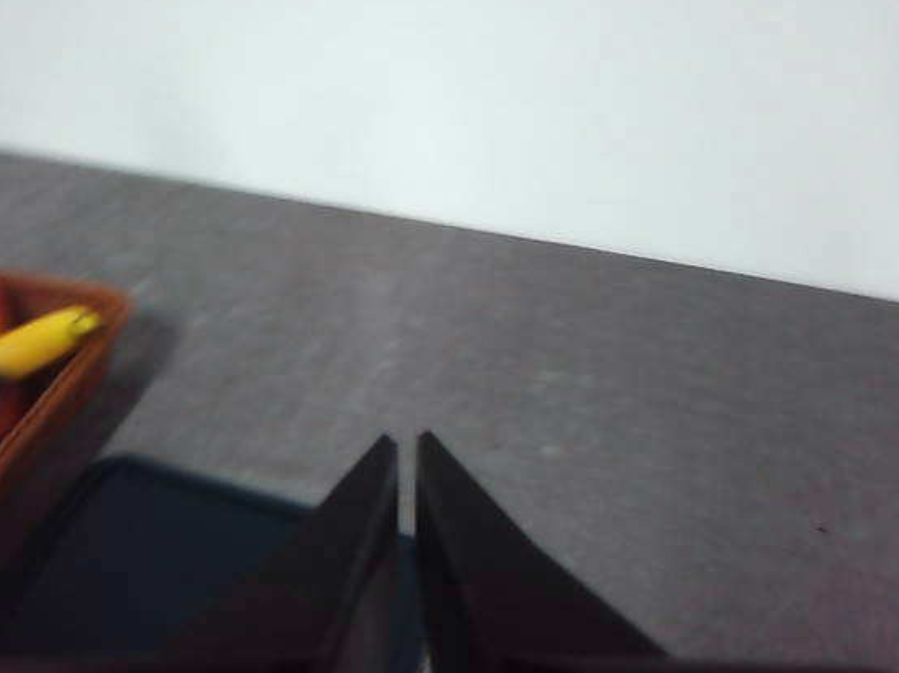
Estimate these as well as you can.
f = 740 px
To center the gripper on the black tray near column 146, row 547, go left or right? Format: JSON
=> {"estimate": "left"}
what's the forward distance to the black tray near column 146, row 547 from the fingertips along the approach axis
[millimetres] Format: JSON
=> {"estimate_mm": 291}
